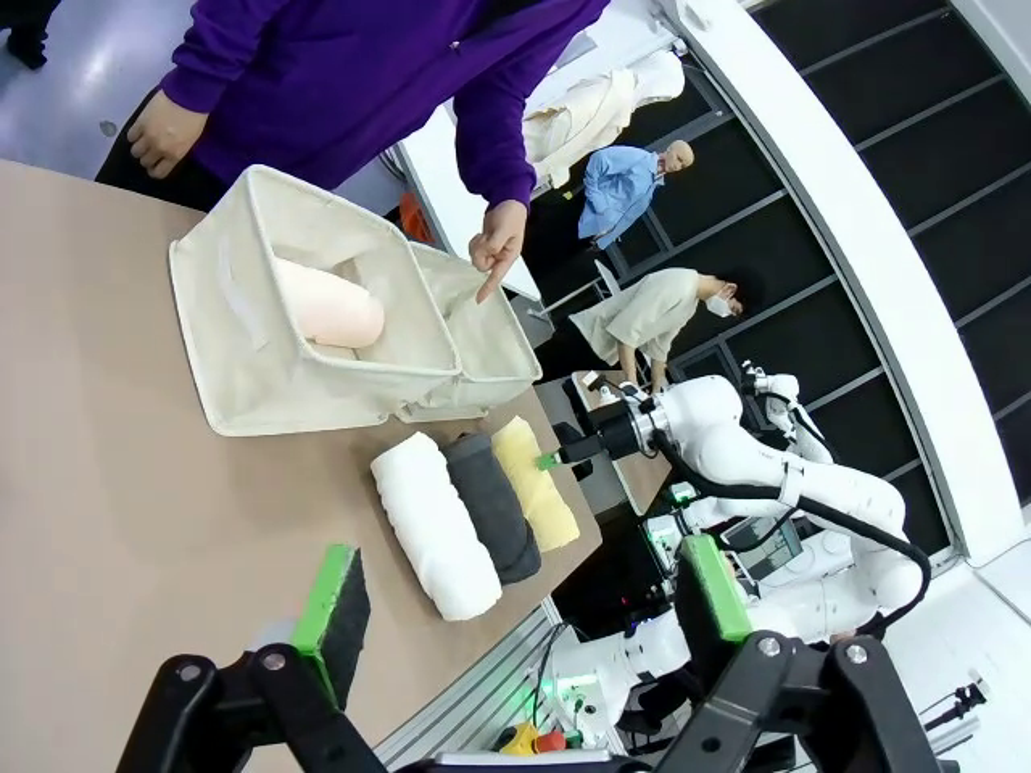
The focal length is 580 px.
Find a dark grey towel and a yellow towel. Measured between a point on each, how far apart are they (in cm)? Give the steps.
Dark grey towel: at (477, 475), depth ≈ 75.6 cm
Yellow towel: at (553, 522), depth ≈ 90.2 cm
Difference across the image ≈ 14.4 cm
Depth difference = 90.2 − 75.6 = 14.6 cm
Straight-line distance = √(difference across the image² + depth difference²) = √(14.4² + 14.6²) = 20.5 cm
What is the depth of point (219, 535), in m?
0.437
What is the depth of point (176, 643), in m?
0.350
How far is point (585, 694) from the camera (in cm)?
100.8
